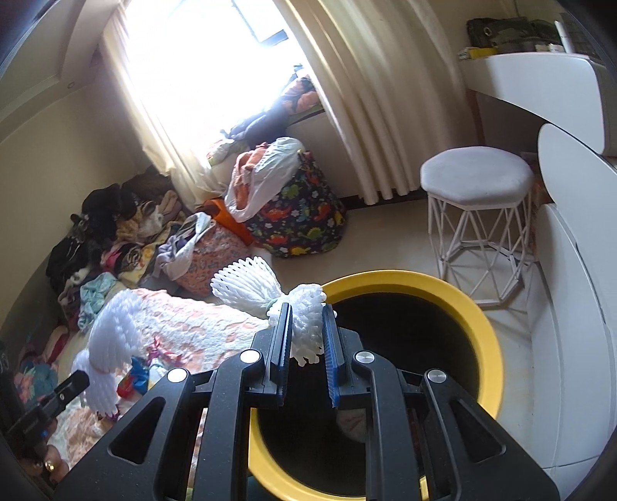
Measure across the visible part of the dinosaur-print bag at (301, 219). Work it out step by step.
True size ≈ 49.6 cm
Edge pixels: (274, 255), (328, 185)
Apparent size = sqrt((328 - 274)^2 + (255 - 185)^2) = 88 px
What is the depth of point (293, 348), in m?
0.115
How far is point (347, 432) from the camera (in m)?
0.295
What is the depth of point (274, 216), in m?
1.131
